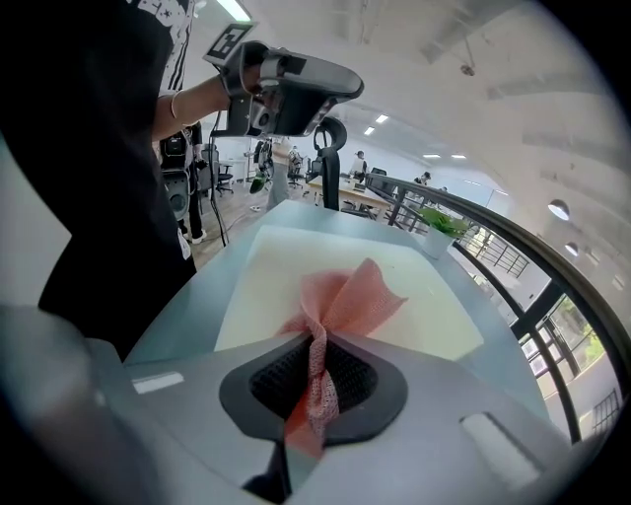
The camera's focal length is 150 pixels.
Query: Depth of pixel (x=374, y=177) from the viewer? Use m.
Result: 2.239m
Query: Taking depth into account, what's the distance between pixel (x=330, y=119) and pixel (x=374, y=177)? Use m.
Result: 2.080m
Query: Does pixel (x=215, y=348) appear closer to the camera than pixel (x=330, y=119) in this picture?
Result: yes
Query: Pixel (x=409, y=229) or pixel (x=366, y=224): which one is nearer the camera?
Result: pixel (x=366, y=224)
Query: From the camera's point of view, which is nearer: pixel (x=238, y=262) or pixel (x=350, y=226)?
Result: pixel (x=238, y=262)
